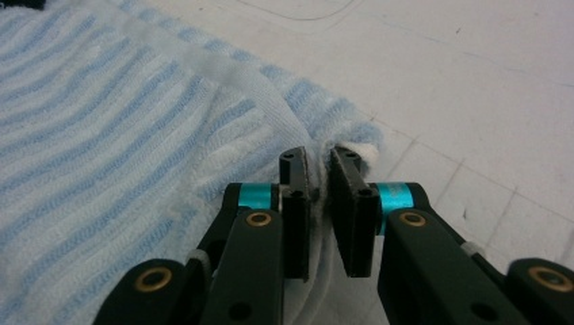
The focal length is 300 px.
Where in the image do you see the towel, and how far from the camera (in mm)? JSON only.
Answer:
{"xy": [102, 136], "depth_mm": 129}

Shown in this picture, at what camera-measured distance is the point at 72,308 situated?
0.282 feet

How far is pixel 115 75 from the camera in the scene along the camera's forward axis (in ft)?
0.513

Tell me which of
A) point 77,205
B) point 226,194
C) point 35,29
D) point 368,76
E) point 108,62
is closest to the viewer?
point 226,194

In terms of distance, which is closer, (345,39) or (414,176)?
(414,176)

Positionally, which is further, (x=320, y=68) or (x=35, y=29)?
(x=35, y=29)

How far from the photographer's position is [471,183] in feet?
0.356

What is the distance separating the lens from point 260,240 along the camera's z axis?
0.061m

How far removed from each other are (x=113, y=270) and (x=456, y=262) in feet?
0.309

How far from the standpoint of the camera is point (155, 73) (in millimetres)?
151

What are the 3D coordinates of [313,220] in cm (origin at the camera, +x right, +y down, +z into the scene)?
(0.8, 1.8, 9.1)

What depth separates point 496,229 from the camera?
0.099m

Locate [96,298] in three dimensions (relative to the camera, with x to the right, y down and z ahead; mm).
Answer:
(-57, 41, 87)

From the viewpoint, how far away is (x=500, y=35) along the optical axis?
0.143m

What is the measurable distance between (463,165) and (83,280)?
137mm

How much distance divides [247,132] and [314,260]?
0.053 m

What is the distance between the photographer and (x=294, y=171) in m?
0.084

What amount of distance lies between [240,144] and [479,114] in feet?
0.328
